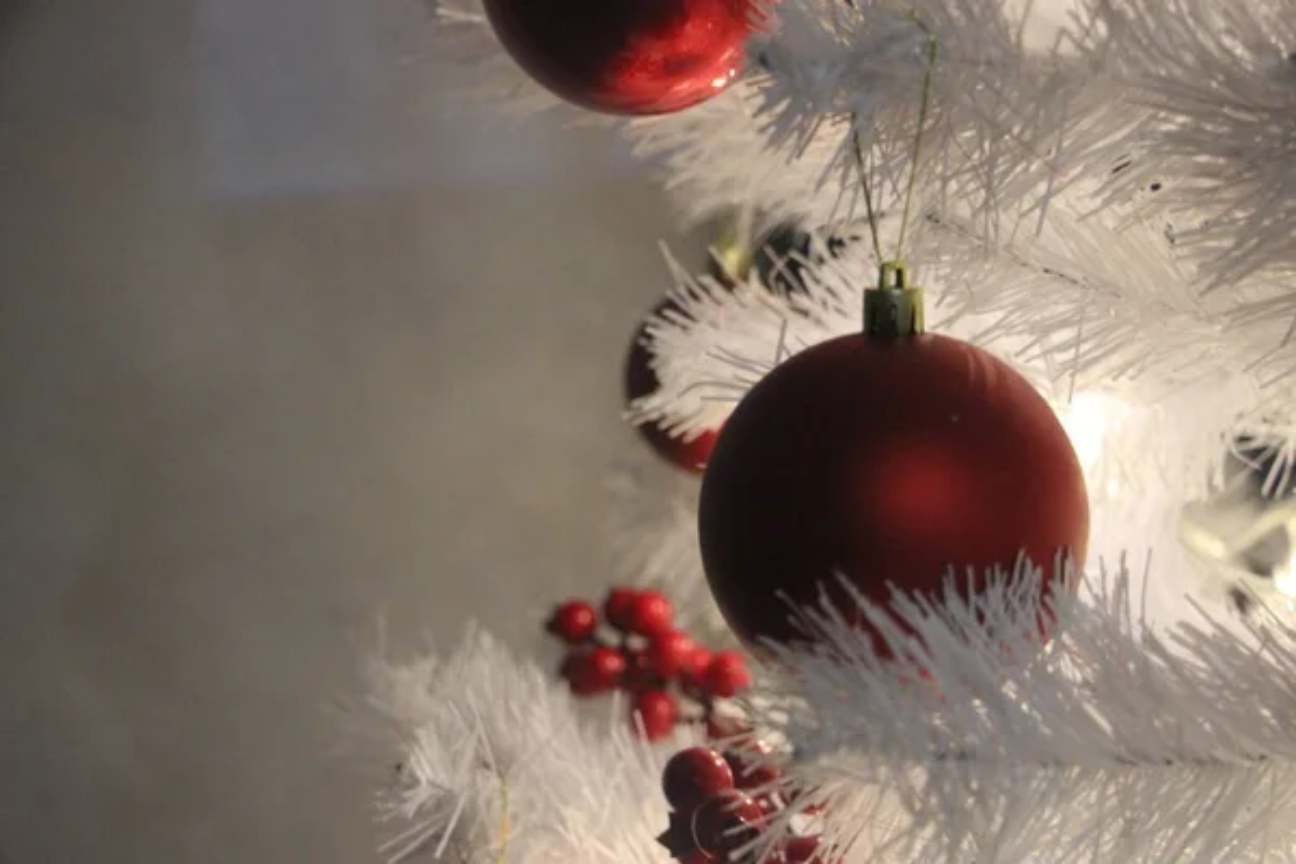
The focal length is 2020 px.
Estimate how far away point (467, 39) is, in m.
0.46
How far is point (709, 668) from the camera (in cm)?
49.8
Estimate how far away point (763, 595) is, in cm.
34.4
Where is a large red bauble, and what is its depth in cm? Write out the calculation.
Location: (884, 482)
Edges: (698, 525), (1065, 439)
Size in pixels = sqrt((1065 - 698)^2 + (525 - 439)^2) = 377 px
Physical size ≈ 6.3 cm
Depth = focal length * physical size / size in pixels = 2020 * 6.3 / 377 = 33.8 cm
